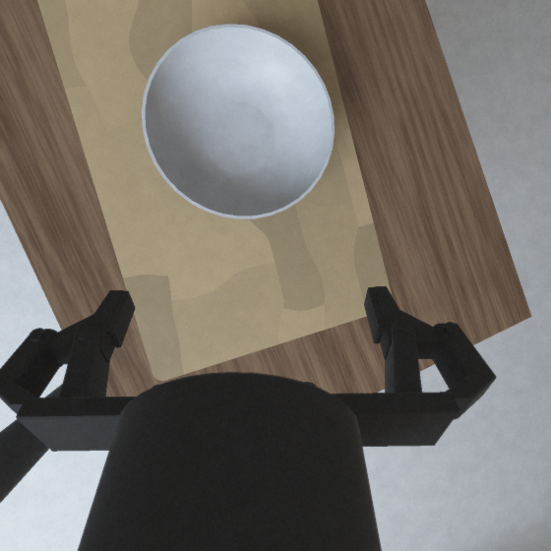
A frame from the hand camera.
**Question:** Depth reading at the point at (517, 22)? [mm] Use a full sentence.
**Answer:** The distance from the camera to the point at (517, 22) is 1469 millimetres.

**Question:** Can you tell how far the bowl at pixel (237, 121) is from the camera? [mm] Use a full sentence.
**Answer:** Seen from the camera, the bowl at pixel (237, 121) lies at a depth of 390 millimetres.

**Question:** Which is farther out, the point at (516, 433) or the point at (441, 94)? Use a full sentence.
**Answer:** Comparing the point at (516, 433) with the point at (441, 94), the object at greater depth is the point at (516, 433).

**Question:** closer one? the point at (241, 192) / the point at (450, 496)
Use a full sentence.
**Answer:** In this photo, of the point at (241, 192) and the point at (450, 496), the one closer to the camera is the point at (241, 192).

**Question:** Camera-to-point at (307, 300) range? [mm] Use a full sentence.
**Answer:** The point at (307, 300) lies at roughly 413 millimetres from the camera.

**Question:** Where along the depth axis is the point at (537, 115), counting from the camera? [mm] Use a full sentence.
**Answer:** In this image, the depth of the point at (537, 115) is roughly 1497 millimetres.

